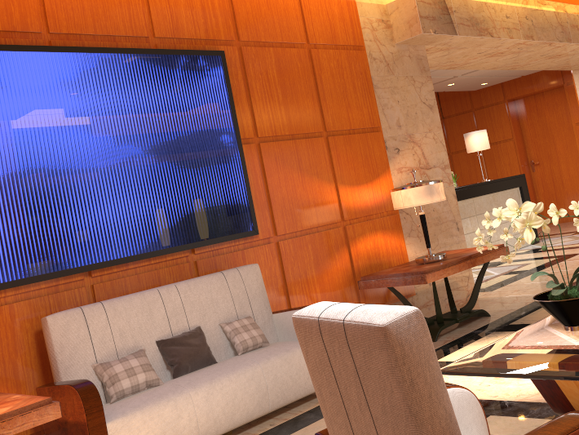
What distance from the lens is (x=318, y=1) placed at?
6.47 meters

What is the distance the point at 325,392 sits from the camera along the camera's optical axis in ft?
6.80

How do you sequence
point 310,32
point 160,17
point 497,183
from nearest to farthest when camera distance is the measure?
point 160,17 → point 310,32 → point 497,183

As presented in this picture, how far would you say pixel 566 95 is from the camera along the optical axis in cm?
1362

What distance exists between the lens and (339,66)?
655 centimetres

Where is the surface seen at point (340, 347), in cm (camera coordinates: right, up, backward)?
(13, -33, -189)

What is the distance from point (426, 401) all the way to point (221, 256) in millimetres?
3810

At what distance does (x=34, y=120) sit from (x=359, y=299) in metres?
3.13

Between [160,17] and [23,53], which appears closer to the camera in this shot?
[23,53]

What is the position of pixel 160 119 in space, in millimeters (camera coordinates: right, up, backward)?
(-911, 692, -5120)

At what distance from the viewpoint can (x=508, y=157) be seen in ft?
48.2

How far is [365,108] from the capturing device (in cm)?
672

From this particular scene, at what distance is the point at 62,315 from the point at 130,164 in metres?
1.14

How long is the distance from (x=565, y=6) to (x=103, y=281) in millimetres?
8249

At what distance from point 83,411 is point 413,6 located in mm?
4982

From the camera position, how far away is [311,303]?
593 cm

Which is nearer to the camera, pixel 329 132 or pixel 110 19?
pixel 110 19

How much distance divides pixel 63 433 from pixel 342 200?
313cm

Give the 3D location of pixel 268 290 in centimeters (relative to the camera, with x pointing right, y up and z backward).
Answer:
(-16, -56, -565)

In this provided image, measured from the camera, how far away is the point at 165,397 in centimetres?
415

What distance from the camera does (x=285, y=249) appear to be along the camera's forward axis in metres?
5.82

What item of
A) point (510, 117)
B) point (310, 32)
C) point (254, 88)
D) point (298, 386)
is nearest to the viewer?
point (298, 386)

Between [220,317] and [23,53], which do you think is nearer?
[23,53]
